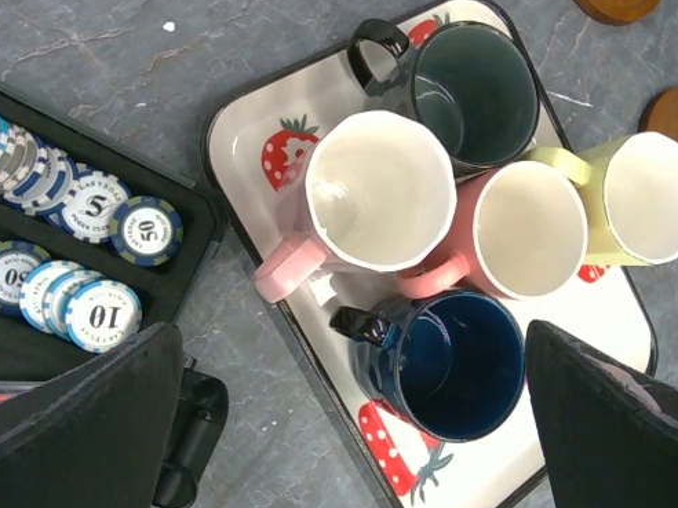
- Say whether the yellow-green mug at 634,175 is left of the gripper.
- No.
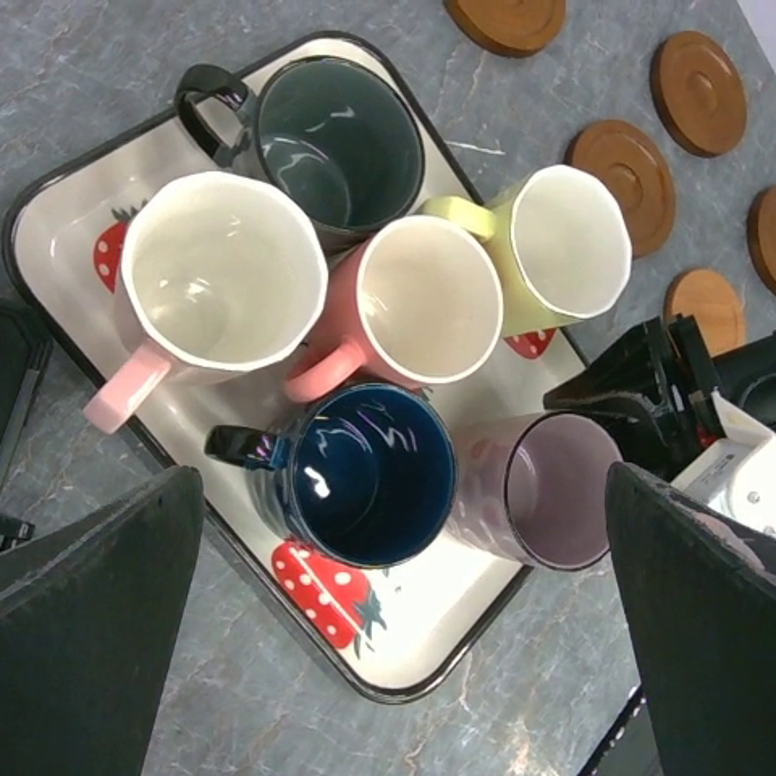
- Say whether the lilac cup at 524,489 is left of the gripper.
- No.
